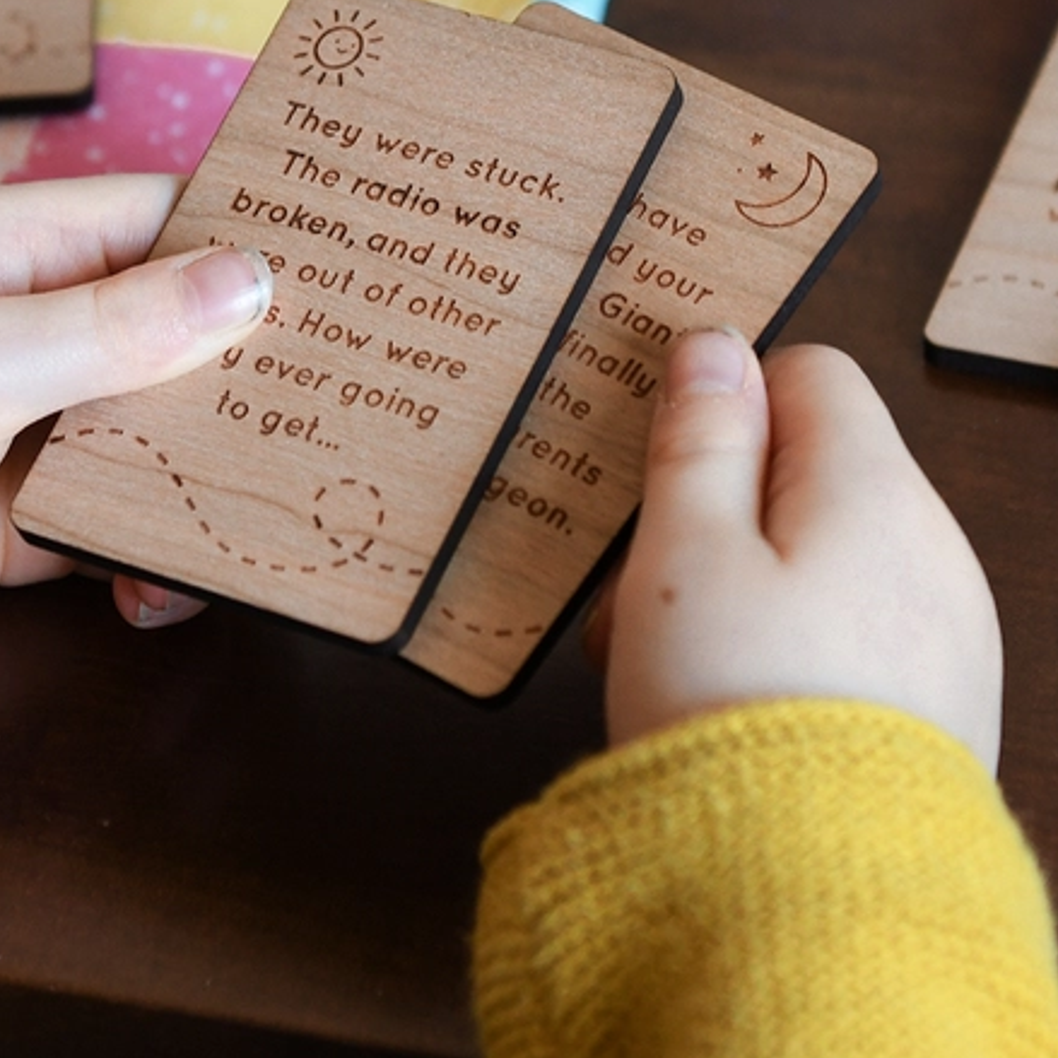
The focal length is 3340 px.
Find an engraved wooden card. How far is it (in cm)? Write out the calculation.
Location: (615, 353)
Edge pixels: (451, 680), (774, 112)
Apparent size = sqrt((774 - 451)^2 + (680 - 112)^2) = 653 px
Physical size: about 8.0 cm
Distance = focal length * physical size / apparent size = 3340 * 8.0 / 653 = 40.9 cm
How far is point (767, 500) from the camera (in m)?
0.401
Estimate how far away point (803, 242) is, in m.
0.411
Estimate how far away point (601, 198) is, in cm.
40.9
